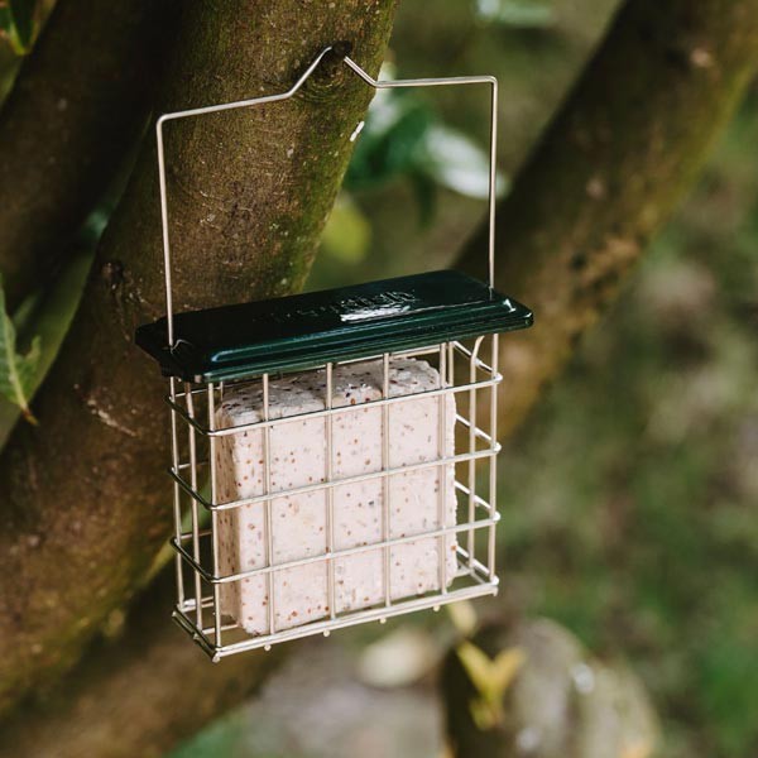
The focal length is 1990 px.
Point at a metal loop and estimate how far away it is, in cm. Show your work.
Location: (287, 96)
Edge pixels: (161, 190), (497, 109)
Size in pixels = √((497 − 161)² + (190 − 109)²) = 346 px
Real size ≈ 14.7 cm
Depth = focal length × real size ÷ size in pixels = 1990 × 14.7 ÷ 346 = 84.5 cm
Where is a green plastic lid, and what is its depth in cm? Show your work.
Location: (330, 327)
Edge pixels: (140, 346), (527, 308)
Size in pixels = √((527 − 140)² + (346 − 308)²) = 389 px
Real size ≈ 16.9 cm
Depth = focal length × real size ÷ size in pixels = 1990 × 16.9 ÷ 389 = 86.5 cm
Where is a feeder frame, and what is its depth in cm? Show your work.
Location: (324, 350)
Edge pixels: (258, 643), (435, 82)
Size in pixels = √((435 − 258)² + (643 − 82)²) = 588 px
Real size ≈ 26.4 cm
Depth = focal length × real size ÷ size in pixels = 1990 × 26.4 ÷ 588 = 89.3 cm
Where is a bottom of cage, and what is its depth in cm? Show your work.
Location: (379, 613)
Edge pixels: (192, 638), (498, 583)
Size in pixels = √((498 − 192)² + (638 − 583)²) = 311 px
Real size ≈ 14.7 cm
Depth = focal length × real size ÷ size in pixels = 1990 × 14.7 ÷ 311 = 94.1 cm
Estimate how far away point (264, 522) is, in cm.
90.4
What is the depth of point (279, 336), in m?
0.848
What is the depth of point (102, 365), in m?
1.026
